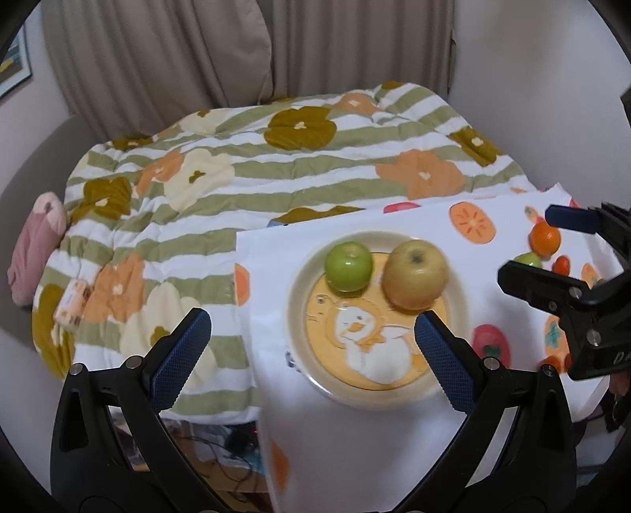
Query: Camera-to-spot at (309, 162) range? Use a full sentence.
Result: Looking through the camera, the spot at (309, 162) is about 712 mm away.
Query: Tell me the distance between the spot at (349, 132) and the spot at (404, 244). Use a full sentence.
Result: Taking depth into account, the spot at (349, 132) and the spot at (404, 244) are 625 mm apart.
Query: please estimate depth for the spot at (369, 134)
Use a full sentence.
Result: Looking through the camera, the spot at (369, 134) is about 731 mm away.
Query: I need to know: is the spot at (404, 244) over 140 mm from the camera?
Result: Yes
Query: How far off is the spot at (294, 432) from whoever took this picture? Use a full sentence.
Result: In this image, the depth of the spot at (294, 432) is roughly 179 mm.
